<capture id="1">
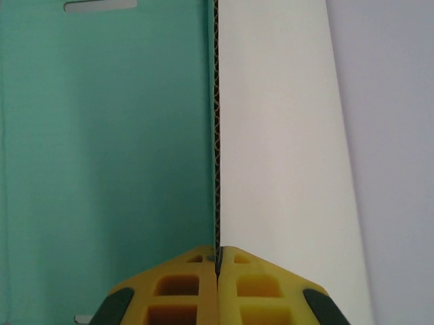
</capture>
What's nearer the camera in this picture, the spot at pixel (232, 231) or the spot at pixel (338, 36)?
spot at pixel (232, 231)
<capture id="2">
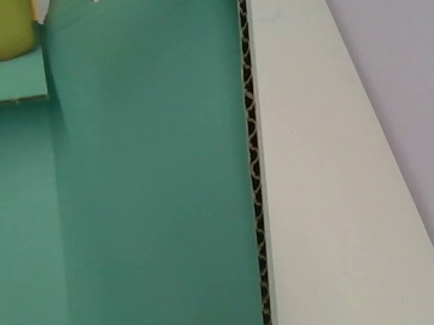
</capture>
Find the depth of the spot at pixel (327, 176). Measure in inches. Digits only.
18.1
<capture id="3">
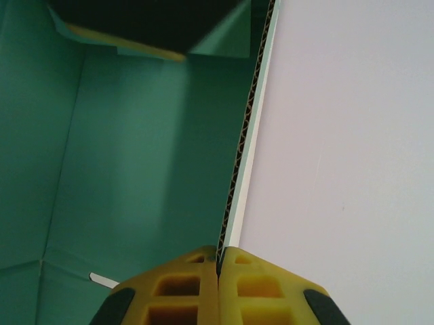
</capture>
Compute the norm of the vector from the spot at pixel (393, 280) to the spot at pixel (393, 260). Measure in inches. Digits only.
1.3
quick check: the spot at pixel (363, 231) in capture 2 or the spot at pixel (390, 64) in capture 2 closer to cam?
spot at pixel (363, 231) in capture 2
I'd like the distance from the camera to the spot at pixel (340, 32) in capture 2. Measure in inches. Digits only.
25.5
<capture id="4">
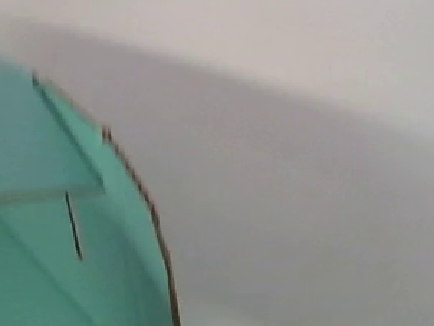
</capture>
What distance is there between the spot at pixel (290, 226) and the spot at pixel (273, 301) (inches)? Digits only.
1.5
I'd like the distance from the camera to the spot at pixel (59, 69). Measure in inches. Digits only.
13.9
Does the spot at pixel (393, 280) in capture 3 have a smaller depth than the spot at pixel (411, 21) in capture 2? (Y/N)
Y.
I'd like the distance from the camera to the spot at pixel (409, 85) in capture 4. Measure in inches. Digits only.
12.5
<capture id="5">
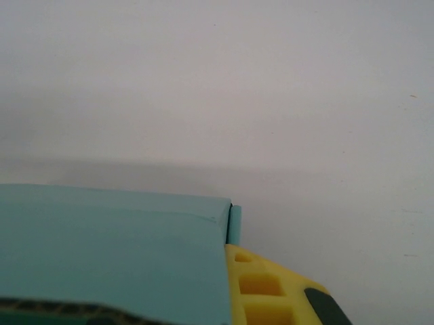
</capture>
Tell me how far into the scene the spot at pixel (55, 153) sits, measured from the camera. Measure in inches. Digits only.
9.0
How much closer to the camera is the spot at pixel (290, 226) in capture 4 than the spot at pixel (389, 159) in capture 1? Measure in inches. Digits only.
6.1
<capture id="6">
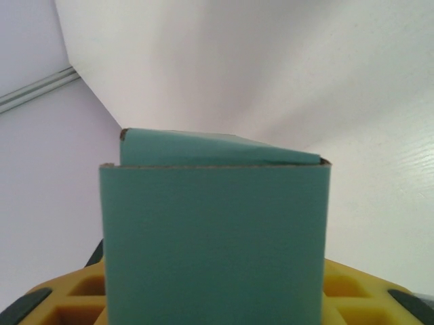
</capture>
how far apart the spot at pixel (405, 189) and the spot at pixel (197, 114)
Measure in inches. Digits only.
10.8
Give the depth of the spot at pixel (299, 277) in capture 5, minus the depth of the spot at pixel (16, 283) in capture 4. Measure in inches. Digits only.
-8.6
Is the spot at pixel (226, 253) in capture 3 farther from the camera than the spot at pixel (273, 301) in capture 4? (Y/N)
N.
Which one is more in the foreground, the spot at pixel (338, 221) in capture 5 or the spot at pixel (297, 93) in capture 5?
spot at pixel (338, 221) in capture 5
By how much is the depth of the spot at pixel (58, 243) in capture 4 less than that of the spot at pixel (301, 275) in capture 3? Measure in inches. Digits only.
8.6
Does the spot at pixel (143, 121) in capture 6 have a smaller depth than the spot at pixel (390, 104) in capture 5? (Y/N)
N.
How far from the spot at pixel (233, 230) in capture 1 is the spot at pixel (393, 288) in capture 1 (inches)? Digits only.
16.1
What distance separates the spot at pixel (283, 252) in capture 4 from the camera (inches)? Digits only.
11.1
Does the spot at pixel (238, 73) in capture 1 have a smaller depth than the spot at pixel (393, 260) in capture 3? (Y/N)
Y.
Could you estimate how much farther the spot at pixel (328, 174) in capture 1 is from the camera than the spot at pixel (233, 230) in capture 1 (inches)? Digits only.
6.3
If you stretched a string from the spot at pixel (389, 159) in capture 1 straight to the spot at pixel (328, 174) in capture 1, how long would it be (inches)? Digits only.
4.9
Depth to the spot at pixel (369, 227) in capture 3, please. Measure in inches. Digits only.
17.2
